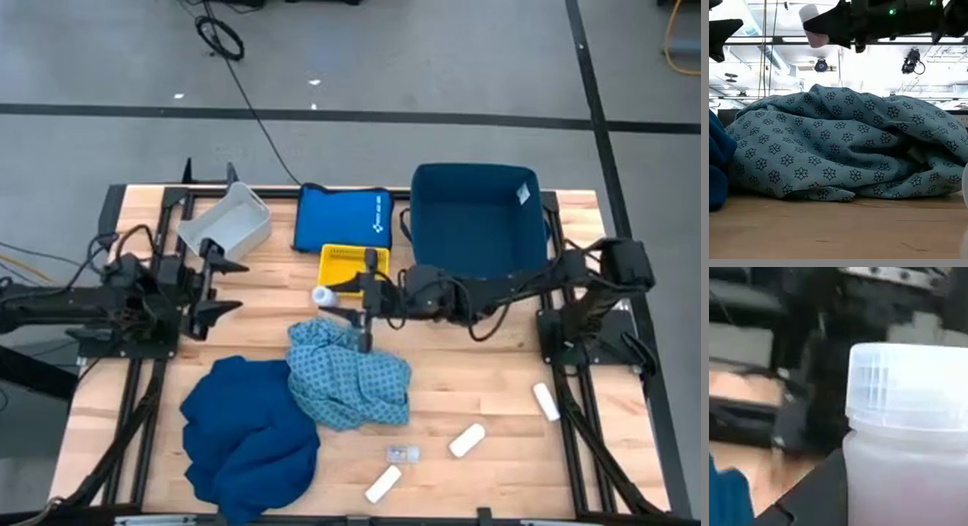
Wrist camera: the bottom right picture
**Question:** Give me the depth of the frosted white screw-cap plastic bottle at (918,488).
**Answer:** 8.5 centimetres.

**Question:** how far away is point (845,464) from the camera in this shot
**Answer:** 9.3 centimetres.

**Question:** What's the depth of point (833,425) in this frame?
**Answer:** 51.0 centimetres.

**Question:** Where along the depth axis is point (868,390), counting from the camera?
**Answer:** 8.9 centimetres.

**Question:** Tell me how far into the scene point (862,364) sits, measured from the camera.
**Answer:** 9.1 centimetres.

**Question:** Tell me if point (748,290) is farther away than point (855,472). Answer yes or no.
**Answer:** Yes.

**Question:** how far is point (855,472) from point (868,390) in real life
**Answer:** 1.7 centimetres.

